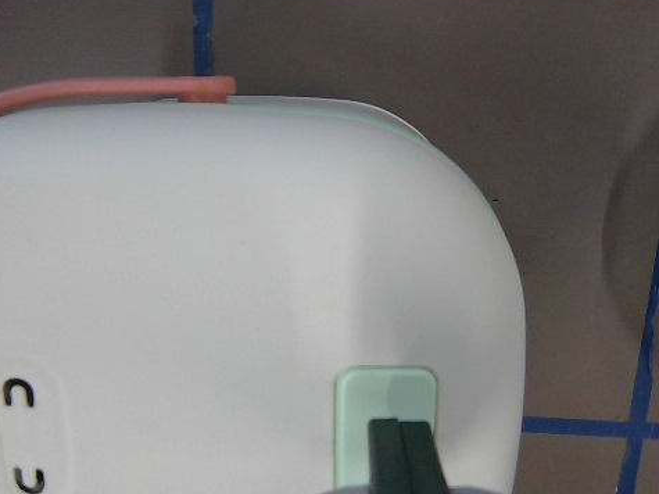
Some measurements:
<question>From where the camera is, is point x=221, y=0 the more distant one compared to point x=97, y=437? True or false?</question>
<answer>true</answer>
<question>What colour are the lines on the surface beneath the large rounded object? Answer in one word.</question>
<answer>Blue</answer>
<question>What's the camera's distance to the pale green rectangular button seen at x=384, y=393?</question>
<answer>Its depth is about 16.1 cm.</answer>
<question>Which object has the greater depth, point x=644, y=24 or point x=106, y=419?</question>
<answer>It's point x=644, y=24.</answer>
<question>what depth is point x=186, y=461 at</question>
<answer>17.2 cm.</answer>
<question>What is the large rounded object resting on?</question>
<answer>It is on a flat brownish surface.</answer>
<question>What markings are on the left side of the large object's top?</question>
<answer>There are two small black curved marks, each shaped like a U or an arch.</answer>
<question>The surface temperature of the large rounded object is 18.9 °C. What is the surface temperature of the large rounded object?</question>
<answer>18.9 °C</answer>
